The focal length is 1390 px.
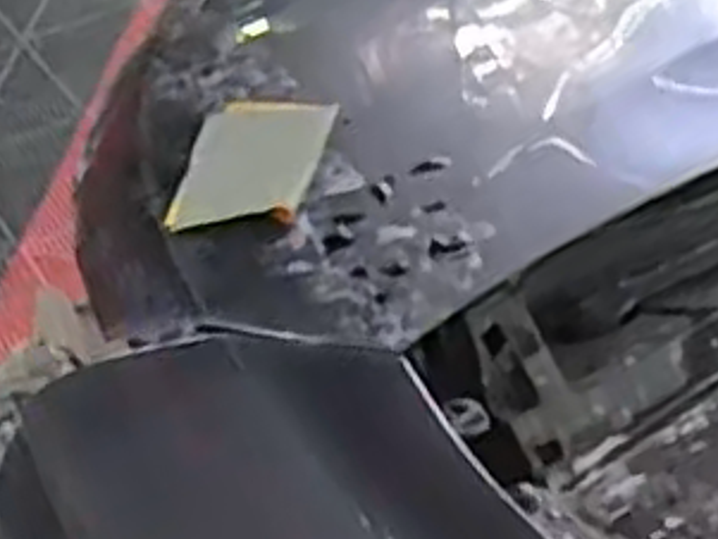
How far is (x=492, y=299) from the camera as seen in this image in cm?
66.5

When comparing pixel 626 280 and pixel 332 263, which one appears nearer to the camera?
pixel 332 263

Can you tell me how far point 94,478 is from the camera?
3.184 feet

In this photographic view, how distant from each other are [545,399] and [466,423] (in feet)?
0.27

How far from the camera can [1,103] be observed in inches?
109.37

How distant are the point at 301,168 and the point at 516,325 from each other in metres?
0.14

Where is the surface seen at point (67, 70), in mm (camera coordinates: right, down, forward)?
(-603, -412, 2869)

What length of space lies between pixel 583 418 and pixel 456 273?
0.289 ft

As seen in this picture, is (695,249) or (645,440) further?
(695,249)

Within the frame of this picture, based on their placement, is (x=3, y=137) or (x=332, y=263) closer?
(x=332, y=263)

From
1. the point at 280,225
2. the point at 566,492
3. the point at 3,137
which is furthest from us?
the point at 3,137

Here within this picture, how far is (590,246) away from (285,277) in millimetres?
241

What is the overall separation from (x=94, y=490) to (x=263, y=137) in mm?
342

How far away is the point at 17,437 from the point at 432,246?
0.48 meters

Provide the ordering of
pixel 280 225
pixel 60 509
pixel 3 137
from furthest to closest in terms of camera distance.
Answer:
1. pixel 3 137
2. pixel 60 509
3. pixel 280 225

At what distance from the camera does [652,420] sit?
2.113 feet

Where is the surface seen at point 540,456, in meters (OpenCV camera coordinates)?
(0.081, 0.083, 0.622)

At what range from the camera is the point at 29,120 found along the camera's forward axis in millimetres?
2749

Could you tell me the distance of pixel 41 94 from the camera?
2806 mm

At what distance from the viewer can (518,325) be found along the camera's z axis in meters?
0.66

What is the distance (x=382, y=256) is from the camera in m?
0.65

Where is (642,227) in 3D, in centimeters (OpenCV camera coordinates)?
(17.1, -2.5, 84.6)

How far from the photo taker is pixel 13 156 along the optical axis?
2660 millimetres
